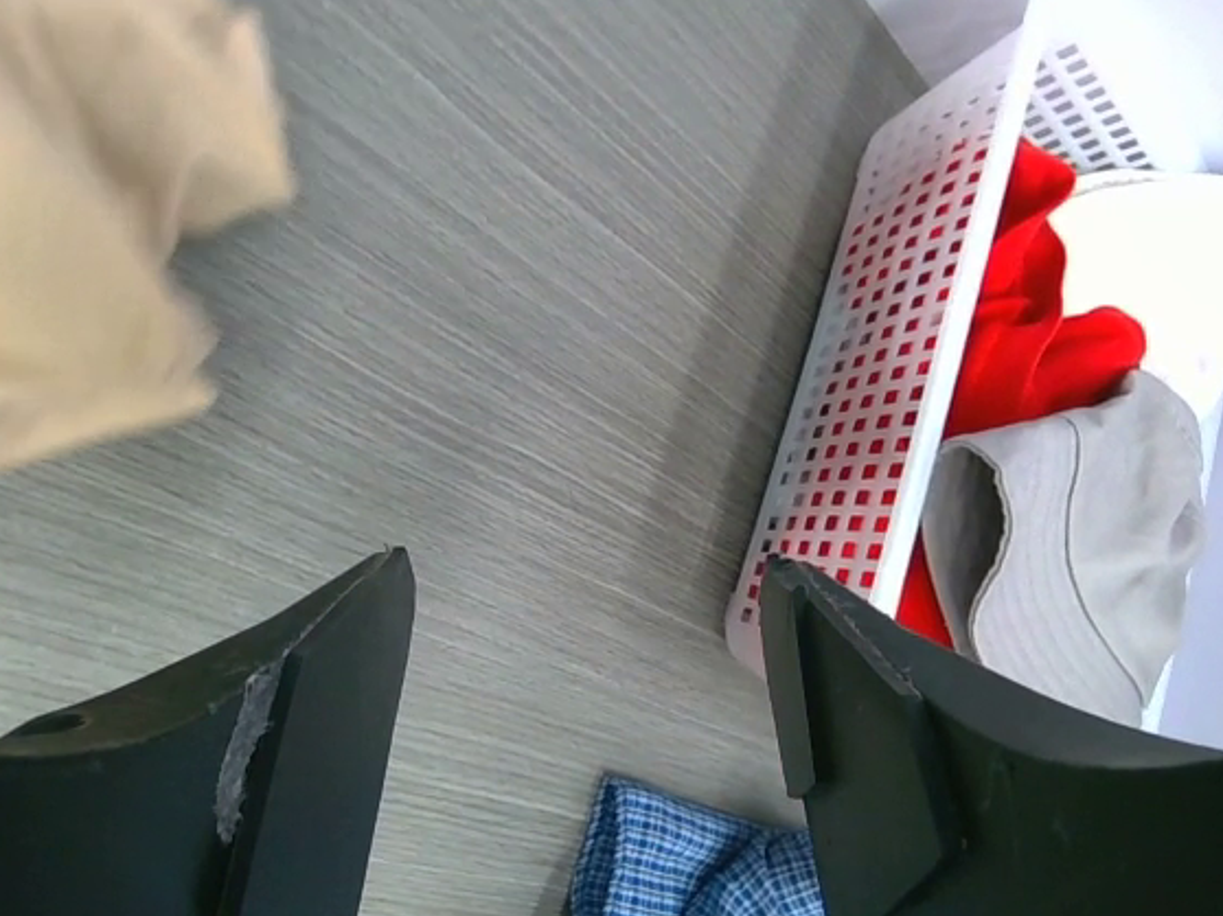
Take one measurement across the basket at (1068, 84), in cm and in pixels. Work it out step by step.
Real span ≈ 31.2 cm
Edge pixels: (732, 594), (1130, 16)
Span in pixels = √((1130 - 732)² + (594 - 16)²) = 702 px
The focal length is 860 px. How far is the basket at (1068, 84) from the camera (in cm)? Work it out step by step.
Distance from the camera = focal length · real span / span in pixels = 860 · 31.2 / 702 = 38.2 cm
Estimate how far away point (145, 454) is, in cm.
24.4
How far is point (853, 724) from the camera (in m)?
0.104
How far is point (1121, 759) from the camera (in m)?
0.064
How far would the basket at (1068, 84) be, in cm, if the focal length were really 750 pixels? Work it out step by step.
Distance from the camera = focal length · real span / span in pixels = 750 · 31.2 / 702 = 33.3 cm
